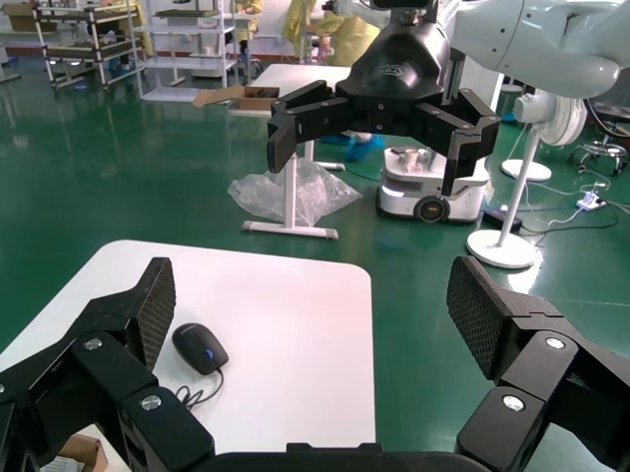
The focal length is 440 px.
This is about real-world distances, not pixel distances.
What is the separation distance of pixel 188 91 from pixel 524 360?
16.229 feet

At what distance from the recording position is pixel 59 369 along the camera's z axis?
98mm

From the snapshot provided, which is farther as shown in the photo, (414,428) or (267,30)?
(267,30)

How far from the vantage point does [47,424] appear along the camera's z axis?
0.09 m

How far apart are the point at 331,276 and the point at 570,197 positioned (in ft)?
8.06

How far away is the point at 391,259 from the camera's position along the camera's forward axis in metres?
2.14

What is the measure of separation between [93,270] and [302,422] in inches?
19.13

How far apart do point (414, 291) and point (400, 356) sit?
409mm

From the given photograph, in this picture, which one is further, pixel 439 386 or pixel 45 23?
pixel 45 23

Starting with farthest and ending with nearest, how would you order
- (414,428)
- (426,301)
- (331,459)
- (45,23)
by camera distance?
(45,23) → (426,301) → (414,428) → (331,459)

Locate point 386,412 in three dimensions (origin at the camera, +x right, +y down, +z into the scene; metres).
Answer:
(0.231, 0.574, 1.414)

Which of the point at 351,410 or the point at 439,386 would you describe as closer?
the point at 351,410

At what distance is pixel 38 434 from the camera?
3.57 inches

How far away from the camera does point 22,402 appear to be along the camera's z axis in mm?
86

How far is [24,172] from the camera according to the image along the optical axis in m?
2.81

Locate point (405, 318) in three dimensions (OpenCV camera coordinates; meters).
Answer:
(0.372, 0.343, 1.817)

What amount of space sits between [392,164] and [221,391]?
165.8 cm

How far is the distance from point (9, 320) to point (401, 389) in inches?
63.05

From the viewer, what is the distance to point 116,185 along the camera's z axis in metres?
2.74

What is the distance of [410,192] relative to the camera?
86.61 inches

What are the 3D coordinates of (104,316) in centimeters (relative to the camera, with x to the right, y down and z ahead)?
(-5.8, 2.2, 11.5)

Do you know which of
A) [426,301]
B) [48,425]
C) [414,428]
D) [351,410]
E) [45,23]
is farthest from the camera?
[45,23]

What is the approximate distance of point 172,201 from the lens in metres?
2.63
